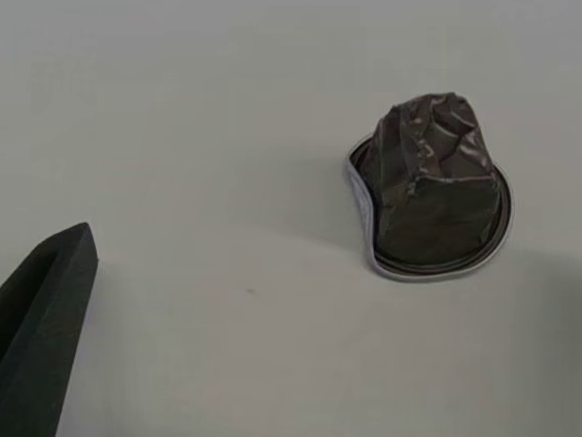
> distance from camera to the coffee capsule near (434, 188) in cm?
Around 11.8 cm
> How far is the surface at (88, 66) from me, looking through this camera in cm?
Around 16.3 cm
> Estimate the distance between the camera and the surface at (148, 214). Use cm.
Around 14.6 cm
> Can you tell how far the surface at (258, 313) is from the camera in cm?
Around 13.7 cm
> what is distance of the surface at (159, 109) to the camera
Use cm.
Around 15.8 cm
> Please determine how far apart the coffee capsule near (434, 188) and the surface at (8, 316) are. Use cm.
Around 7.2 cm
> Looking at this photo, would you say the surface at (8, 316) is nearer to the camera than the surface at (378, 10)? Return a boolean.
True
